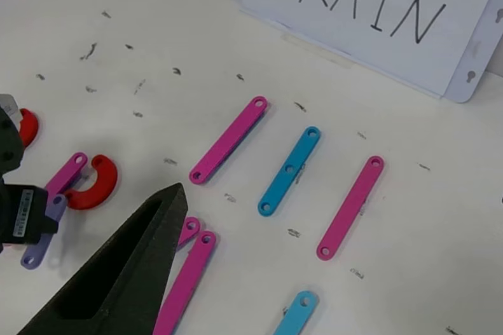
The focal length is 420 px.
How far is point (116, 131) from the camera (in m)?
0.499
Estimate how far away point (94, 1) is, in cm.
58.7
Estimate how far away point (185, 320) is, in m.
0.408
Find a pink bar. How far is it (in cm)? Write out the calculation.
Pixel: (374, 167)
Opposite edges: (321, 259), (380, 157)
Size in pixels = sqrt((380 - 321)^2 + (259 - 157)^2) = 118 px
Real size ≈ 12.9 cm
Distance from the camera = focal length * real size / size in pixels = 420 * 12.9 / 118 = 45.9 cm
